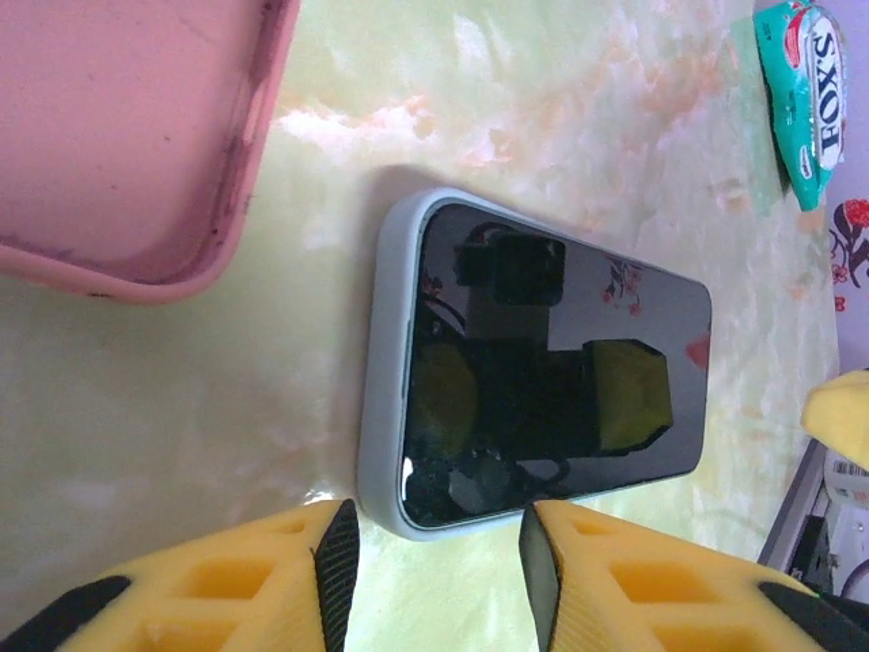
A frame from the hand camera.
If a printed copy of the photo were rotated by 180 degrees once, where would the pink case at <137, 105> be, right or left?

right

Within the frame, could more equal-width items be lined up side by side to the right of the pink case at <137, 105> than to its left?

yes

